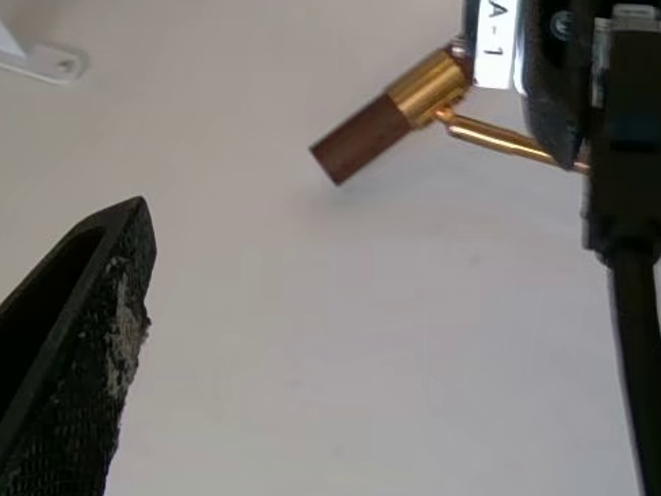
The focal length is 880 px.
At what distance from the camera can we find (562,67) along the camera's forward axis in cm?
13.1

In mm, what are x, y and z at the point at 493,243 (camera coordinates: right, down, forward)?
(113, -2, 599)

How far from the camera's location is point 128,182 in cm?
62.2

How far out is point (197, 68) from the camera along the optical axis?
71.3cm

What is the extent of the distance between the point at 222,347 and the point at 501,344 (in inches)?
6.75

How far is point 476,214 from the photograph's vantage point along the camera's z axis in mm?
616

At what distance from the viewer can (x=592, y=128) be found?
123mm

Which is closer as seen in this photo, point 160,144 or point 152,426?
point 152,426

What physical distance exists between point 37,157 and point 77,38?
0.133m

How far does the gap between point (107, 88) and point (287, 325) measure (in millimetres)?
259

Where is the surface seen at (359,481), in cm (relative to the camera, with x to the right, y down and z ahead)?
(1.7, 12.9, 48.4)

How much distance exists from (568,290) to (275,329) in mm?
192

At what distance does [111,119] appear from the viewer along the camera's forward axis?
0.670 meters

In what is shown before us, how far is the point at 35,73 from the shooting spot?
0.697m

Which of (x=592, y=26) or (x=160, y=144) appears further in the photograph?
(x=160, y=144)

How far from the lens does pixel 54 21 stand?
0.740 m

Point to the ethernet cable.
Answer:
(650, 407)

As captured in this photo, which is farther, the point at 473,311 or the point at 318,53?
the point at 318,53
